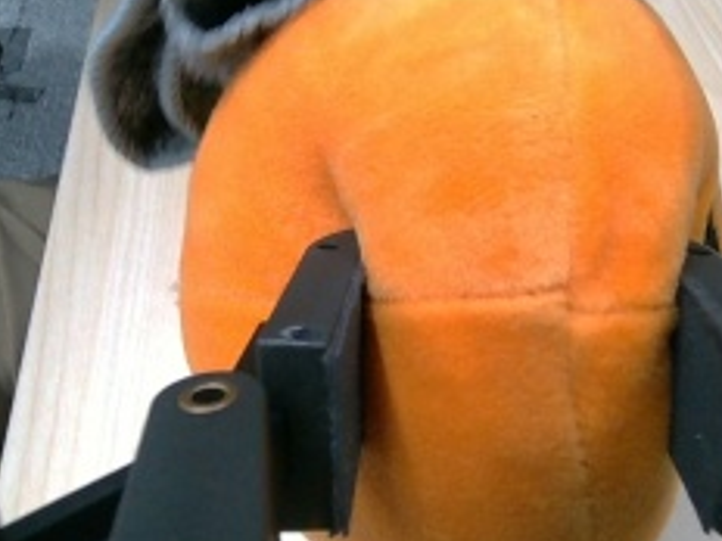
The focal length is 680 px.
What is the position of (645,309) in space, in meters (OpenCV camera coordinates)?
(0.034, 0.005, 0.078)

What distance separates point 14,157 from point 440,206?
131.5 centimetres

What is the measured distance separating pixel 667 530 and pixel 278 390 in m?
0.139

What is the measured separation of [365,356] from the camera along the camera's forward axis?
3.42 inches

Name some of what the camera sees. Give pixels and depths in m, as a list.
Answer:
- orange plush [480, 247]: 0.079 m

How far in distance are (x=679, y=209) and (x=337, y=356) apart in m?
0.046

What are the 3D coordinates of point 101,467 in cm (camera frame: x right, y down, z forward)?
(-6.8, 5.2, 19.1)

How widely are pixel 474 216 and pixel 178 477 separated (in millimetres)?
42

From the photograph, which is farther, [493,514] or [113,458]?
[113,458]

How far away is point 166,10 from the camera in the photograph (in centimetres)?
12.8

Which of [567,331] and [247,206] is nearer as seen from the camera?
[567,331]

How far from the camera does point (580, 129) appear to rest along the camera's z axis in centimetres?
7.7

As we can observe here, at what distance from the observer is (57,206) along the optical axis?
24.7 centimetres

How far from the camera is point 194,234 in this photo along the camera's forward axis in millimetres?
108

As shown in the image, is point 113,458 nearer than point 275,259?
No

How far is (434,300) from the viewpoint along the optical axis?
0.080 m

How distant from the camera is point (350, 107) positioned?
3.53 inches

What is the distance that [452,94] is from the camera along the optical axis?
81 mm
